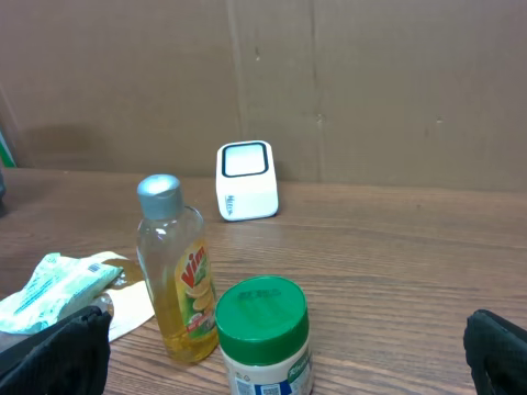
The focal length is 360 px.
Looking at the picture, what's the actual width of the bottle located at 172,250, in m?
0.049
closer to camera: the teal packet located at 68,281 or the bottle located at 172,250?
bottle
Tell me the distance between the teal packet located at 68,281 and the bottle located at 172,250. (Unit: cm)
15.6
